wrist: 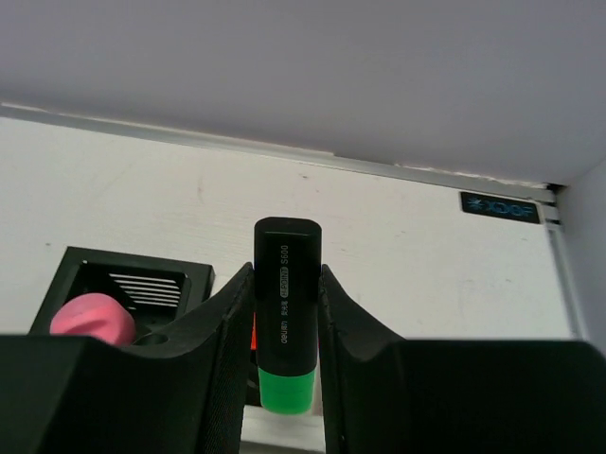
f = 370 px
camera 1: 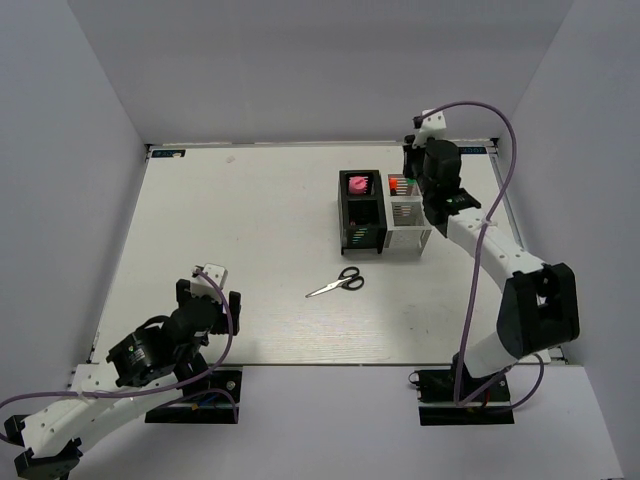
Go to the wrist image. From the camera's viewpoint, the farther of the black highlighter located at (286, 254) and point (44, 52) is point (44, 52).
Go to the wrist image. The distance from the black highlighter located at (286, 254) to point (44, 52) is 47.2 centimetres.
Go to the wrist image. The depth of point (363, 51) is 38.6 centimetres.
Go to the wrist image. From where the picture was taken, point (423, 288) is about 42.3 centimetres away.
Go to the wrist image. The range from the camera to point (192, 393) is 5.9 centimetres.
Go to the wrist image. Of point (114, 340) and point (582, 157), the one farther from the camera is point (582, 157).
